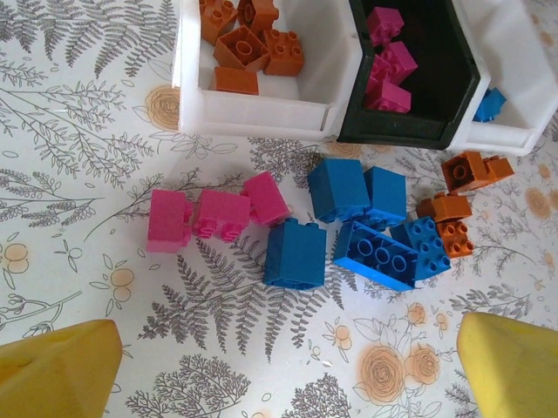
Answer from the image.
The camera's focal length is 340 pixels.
(1) Assuming grippers parked at each side edge of the image and the closer one picks things up, will the right gripper pick up the black container seen at column 442, row 84?
Solution: yes
(2) Counting pixel columns from the left edge, does the black container seen at column 442, row 84 come after the middle column?
Solution: yes
